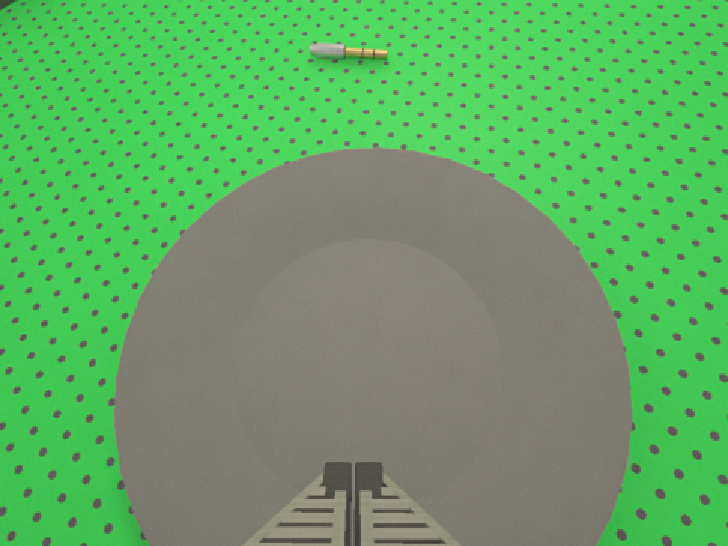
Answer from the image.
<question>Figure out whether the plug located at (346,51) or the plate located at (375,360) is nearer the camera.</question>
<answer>plate</answer>
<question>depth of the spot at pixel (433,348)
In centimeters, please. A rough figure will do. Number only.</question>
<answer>22</answer>
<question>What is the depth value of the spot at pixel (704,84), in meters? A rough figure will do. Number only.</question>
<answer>0.28</answer>
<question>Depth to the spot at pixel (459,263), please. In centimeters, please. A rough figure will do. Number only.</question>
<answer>23</answer>
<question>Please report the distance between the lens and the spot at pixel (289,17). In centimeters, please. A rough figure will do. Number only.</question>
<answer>32</answer>
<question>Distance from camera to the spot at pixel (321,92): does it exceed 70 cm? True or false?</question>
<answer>False.</answer>
